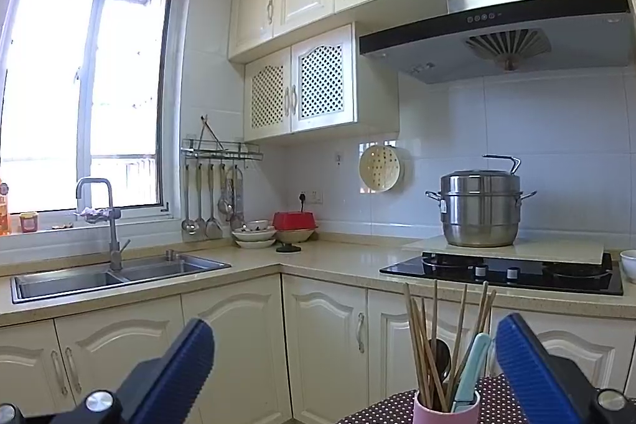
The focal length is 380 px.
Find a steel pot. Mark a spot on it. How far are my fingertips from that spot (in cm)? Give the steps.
Where the fingertips would meet: at (351, 316), depth ~ 13.1 cm
Steel pot: at (479, 203), depth ~ 111.0 cm
Forward = object depth - fingertip depth = 111.0 - 13.1 = 97.9 cm
Right of the fingertips ~ 38.2 cm
Down from the fingertips ~ -7.5 cm
Total distance = sqrt(forward**2 + right**2 + down**2) = sqrt(97.9**2 + 38.2**2 + (-7.5)**2) = 105.4 cm
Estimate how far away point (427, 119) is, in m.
1.575
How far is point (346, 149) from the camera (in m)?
1.847
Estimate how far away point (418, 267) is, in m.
1.210
